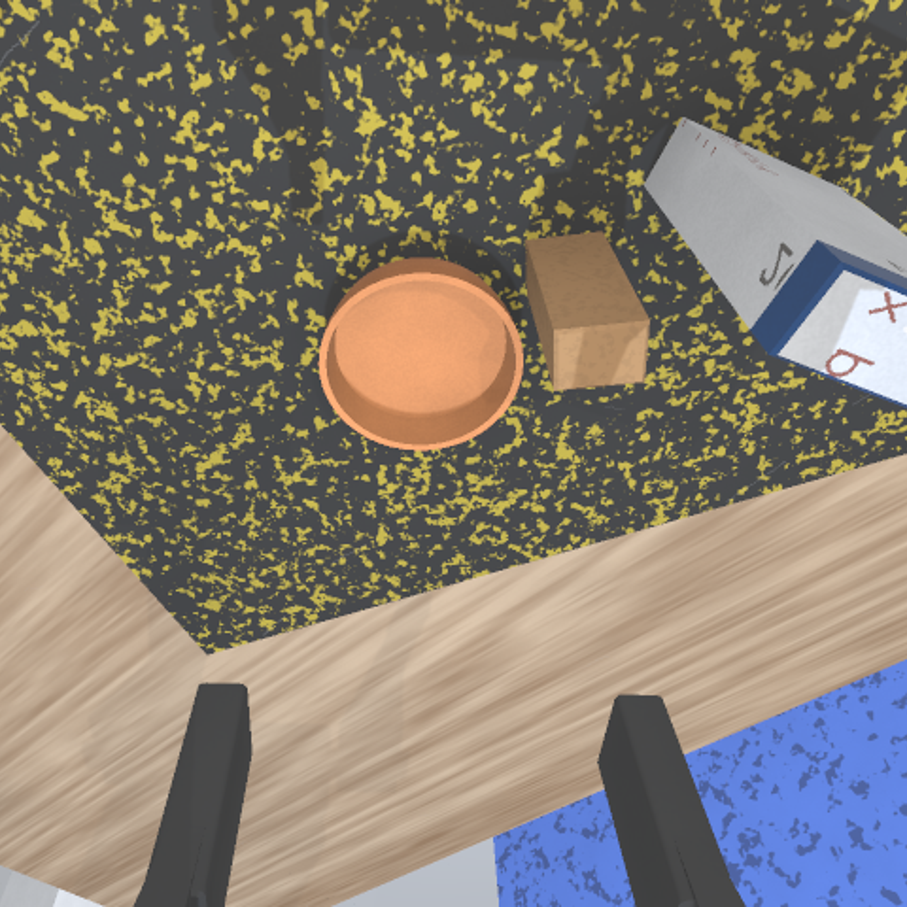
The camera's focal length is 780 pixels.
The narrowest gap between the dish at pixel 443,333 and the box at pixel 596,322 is 0.5 cm.
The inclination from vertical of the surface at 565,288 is 0°.
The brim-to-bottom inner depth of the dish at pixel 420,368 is 1.1 cm.
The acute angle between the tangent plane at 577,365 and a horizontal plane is 0°.
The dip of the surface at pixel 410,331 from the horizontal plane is 0°.
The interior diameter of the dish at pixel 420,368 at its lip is 5.0 cm.
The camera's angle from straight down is 37°.
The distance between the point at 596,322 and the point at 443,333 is 5.9 cm.
